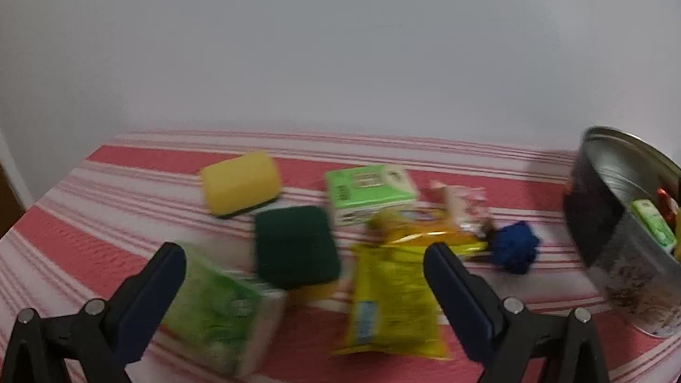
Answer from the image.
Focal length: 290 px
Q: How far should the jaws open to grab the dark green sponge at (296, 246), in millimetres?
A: Maybe 54 millimetres.
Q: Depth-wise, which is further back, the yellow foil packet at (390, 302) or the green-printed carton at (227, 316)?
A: The yellow foil packet, it's more distant.
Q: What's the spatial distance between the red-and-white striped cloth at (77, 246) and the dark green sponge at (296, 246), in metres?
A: Just about 0.225 metres.
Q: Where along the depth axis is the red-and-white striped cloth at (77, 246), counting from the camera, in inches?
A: Somewhere near 8.3 inches.
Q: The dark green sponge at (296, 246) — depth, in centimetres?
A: 17.9 centimetres.
